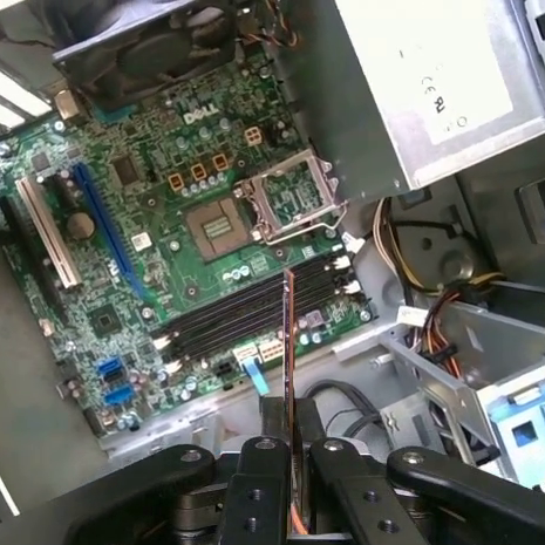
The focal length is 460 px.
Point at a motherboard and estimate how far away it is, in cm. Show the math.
Pixel: (150, 223)
Edges: (32, 308), (331, 178)
Apparent size = √((331 - 32)² + (308 - 178)²) = 326 px
True size ≈ 24.9 cm
Distance from the camera = focal length · true size / apparent size = 460 · 24.9 / 326 = 35.1 cm
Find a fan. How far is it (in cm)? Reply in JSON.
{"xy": [129, 49], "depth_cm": 23.2}
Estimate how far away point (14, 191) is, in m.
0.350
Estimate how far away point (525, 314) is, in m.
0.264
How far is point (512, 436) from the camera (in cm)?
22.5
